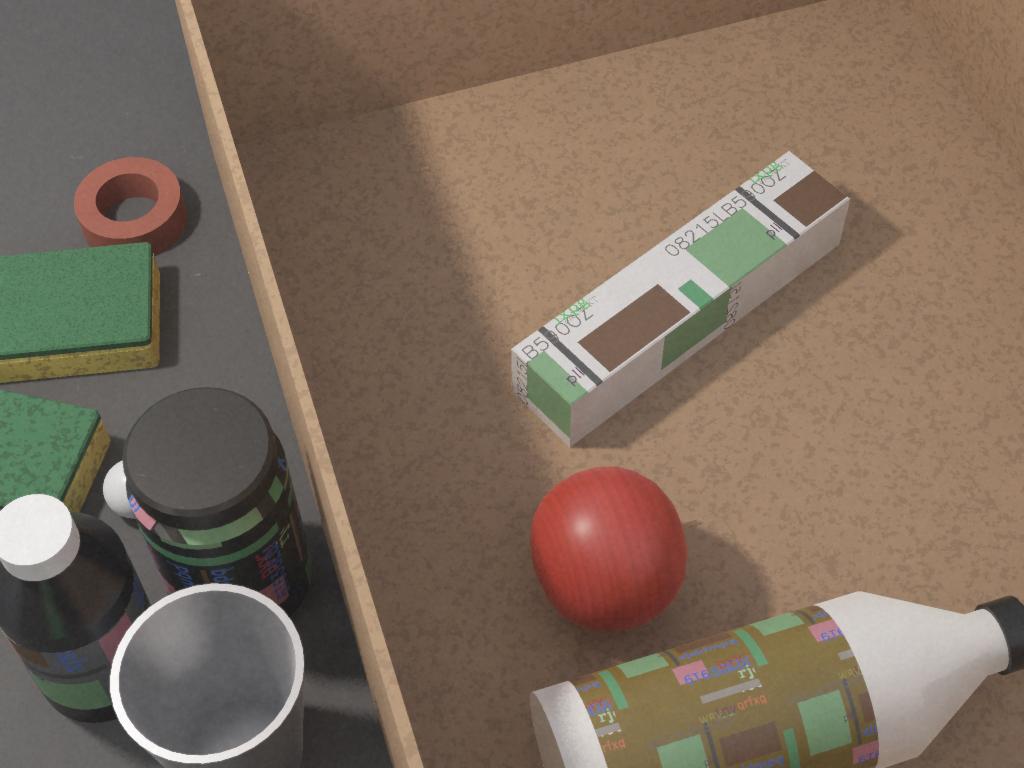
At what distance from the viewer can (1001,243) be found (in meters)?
0.823

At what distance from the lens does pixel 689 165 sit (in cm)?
85.4

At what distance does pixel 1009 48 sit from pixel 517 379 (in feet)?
1.003

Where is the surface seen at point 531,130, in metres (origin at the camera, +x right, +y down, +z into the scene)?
(0.010, -0.136, 0.870)

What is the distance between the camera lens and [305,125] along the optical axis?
0.871 metres

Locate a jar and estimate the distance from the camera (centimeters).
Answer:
(217, 496), 62.1 centimeters

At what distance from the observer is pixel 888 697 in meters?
0.622

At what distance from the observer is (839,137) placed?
0.864m

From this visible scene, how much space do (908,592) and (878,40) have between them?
0.340 metres

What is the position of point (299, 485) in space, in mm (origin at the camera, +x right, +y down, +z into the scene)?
(-99, 47, 754)

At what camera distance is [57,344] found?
0.769m

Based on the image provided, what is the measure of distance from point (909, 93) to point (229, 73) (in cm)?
36.3

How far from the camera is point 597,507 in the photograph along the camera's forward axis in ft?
2.175

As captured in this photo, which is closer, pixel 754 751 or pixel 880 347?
pixel 754 751

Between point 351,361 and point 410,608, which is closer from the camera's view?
point 410,608

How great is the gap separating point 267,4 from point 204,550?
0.975 feet

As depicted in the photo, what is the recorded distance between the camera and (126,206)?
0.848 m

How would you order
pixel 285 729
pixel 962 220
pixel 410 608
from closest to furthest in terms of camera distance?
pixel 285 729, pixel 410 608, pixel 962 220
